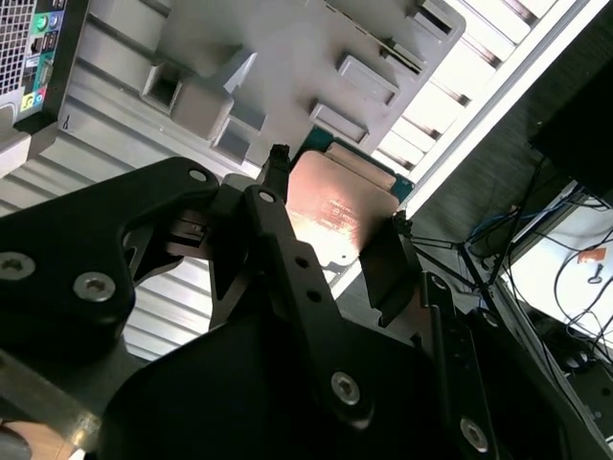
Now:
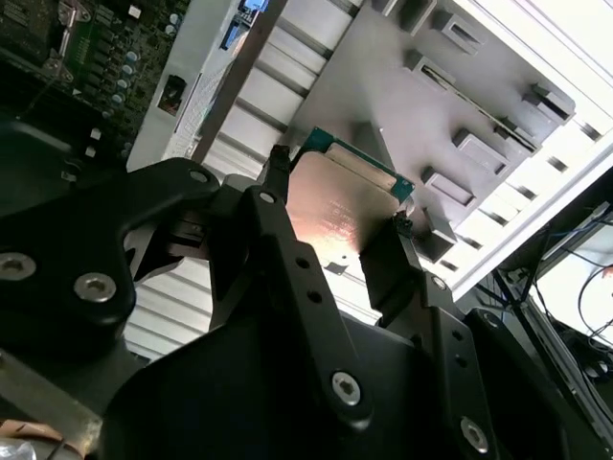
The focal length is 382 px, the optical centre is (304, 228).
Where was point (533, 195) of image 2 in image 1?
[439, 135]
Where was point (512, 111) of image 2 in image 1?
[396, 30]
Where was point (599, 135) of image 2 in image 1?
[499, 62]
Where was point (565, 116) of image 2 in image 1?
[447, 30]
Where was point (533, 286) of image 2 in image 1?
[506, 270]
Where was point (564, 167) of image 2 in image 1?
[467, 100]
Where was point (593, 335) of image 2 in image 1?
[570, 323]
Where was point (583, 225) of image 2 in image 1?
[552, 205]
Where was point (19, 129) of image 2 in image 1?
out of view
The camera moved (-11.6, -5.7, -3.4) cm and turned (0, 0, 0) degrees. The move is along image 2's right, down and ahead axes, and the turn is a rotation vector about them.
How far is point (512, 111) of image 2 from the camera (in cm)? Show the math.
In image 1: (396, 30)
Lens distortion: small
With the camera's turn undone = (396, 30) rotated by (0, 0, 0) degrees = (396, 30)
Parallax in x = 396 - 512 = -116 px
Pixels from centre = 396 - 304 = 92 px
Depth = (focal length * move right - pixels from centre * move ahead) / parallax = (382 * (-11.6) - 92 * (-3.4)) / (-116) = (-4431.2 - (-312.8)) / (-116) = -4118.4 / (-116) = 35.5 cm
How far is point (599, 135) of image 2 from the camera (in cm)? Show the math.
In image 1: (499, 62)
Lens distortion: small
With the camera's turn undone = (499, 62) rotated by (0, 0, 0) degrees = (499, 62)
Parallax in x = 499 - 599 = -100 px
Pixels from centre = 499 - 304 = 195 px
Depth = (focal length * move right - pixels from centre * move ahead) / parallax = (382 * (-11.6) - 195 * (-3.4)) / (-100) = (-4431.2 - (-663)) / (-100) = -3768.2 / (-100) = 37.7 cm
